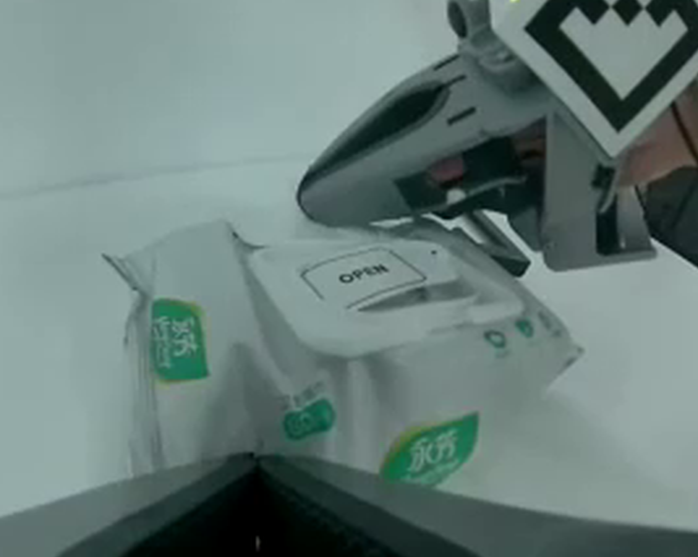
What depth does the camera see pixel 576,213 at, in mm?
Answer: 159 mm
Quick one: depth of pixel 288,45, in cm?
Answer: 29.8 cm
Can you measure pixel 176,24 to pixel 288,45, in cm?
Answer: 10.5 cm
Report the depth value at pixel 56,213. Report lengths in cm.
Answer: 19.9 cm
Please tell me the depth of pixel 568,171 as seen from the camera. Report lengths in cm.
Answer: 14.8 cm
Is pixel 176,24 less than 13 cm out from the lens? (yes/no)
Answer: No
